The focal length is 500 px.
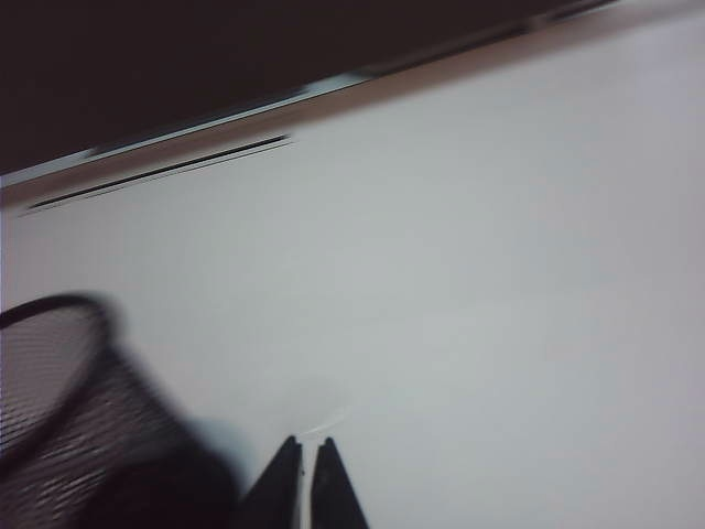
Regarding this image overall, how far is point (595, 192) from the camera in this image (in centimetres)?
31.4

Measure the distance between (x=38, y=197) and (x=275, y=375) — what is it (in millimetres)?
595

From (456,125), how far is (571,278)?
0.24 m

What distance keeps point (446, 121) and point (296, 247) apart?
0.682 ft

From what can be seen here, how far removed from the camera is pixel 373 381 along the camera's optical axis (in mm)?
242

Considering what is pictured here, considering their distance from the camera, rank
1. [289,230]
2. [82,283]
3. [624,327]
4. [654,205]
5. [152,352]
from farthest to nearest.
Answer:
[82,283], [289,230], [152,352], [654,205], [624,327]

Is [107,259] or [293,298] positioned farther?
[107,259]

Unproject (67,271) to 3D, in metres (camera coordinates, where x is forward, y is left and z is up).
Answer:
(0.458, 0.265, -0.008)

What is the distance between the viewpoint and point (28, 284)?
0.46 metres

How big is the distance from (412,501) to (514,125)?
1.094 ft

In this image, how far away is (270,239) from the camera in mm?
392

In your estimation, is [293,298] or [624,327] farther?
[293,298]

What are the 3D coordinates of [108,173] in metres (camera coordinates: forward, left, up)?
(0.680, 0.338, 0.121)

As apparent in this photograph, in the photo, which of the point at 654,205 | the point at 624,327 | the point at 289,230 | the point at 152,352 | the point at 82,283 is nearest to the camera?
the point at 624,327

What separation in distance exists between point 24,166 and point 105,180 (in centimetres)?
21.6

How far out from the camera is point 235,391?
0.27 meters

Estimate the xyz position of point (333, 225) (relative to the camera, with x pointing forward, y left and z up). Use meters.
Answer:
(0.381, 0.019, 0.029)

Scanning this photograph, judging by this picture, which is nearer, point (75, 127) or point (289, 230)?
point (289, 230)

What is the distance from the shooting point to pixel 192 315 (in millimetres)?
338

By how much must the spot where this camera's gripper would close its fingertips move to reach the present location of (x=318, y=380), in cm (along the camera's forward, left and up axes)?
(15.8, 1.1, -2.3)

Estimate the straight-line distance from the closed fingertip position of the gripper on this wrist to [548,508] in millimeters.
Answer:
117

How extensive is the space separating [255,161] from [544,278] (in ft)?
1.22

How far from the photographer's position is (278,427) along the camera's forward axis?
0.24 m

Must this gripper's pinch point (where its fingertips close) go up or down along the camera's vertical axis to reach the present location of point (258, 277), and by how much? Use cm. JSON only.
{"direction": "up", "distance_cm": 2.7}

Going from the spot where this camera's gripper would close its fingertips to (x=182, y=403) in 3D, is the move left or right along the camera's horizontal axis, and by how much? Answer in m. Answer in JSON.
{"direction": "left", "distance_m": 0.086}

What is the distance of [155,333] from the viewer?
334mm

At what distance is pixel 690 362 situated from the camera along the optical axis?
7.93 inches
